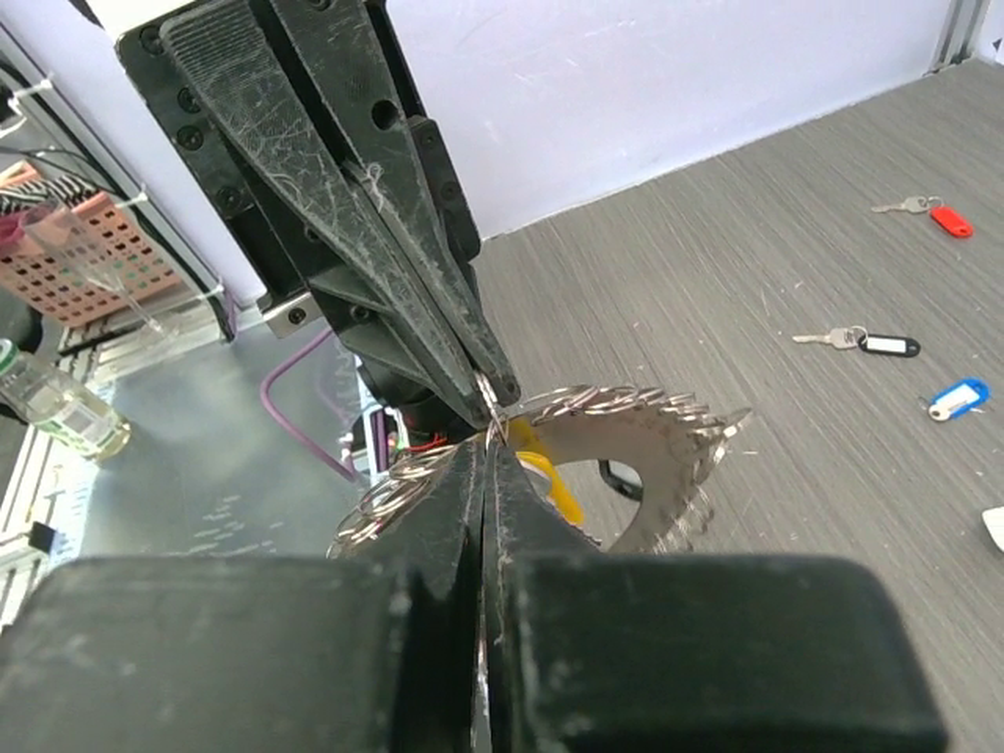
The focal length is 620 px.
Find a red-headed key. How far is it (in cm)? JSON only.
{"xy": [957, 226], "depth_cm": 60.3}
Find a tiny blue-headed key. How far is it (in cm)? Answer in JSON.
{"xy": [967, 392], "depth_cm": 50.0}
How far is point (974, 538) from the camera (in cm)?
43.9
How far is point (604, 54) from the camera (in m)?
0.710
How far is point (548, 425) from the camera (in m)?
0.163
